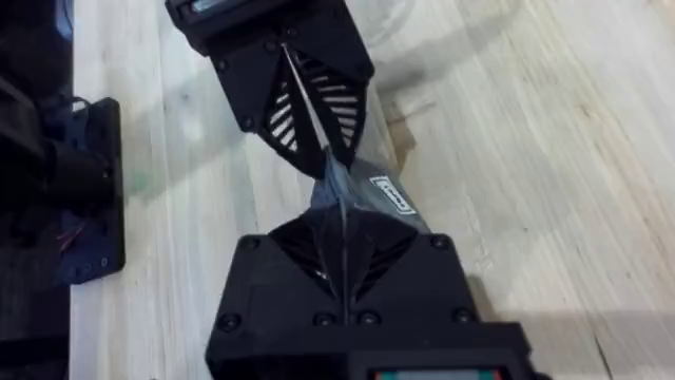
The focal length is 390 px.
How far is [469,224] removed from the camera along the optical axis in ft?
0.97

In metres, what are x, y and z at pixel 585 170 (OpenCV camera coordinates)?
(0.178, -0.010, 0.281)

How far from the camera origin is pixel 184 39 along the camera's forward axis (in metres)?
0.45

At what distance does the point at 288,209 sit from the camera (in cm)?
34.7

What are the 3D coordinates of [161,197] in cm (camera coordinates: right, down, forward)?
(-18.4, 1.4, 39.5)

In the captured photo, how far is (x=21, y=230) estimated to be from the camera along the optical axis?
1.70 m

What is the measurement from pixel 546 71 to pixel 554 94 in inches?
0.84

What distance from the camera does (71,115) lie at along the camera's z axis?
45.5cm

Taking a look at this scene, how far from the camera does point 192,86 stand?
42.3 cm

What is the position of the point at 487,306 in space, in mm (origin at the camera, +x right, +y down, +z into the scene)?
(105, 88, 277)

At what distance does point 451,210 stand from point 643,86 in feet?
0.55

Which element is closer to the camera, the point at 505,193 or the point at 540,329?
the point at 540,329

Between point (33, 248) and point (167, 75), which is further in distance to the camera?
point (33, 248)

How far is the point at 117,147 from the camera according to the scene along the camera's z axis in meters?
0.43

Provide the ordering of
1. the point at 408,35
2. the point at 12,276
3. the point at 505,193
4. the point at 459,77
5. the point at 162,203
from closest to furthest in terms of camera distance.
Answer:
the point at 505,193
the point at 459,77
the point at 408,35
the point at 162,203
the point at 12,276

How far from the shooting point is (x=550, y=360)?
257mm

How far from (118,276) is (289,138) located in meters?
0.26

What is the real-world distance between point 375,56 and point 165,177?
0.25 m

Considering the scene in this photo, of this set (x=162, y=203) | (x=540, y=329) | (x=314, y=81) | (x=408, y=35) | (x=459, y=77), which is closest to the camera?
(x=314, y=81)

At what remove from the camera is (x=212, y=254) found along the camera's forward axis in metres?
0.36

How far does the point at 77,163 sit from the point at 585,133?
44.9cm

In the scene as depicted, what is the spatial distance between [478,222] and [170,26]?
0.41 meters
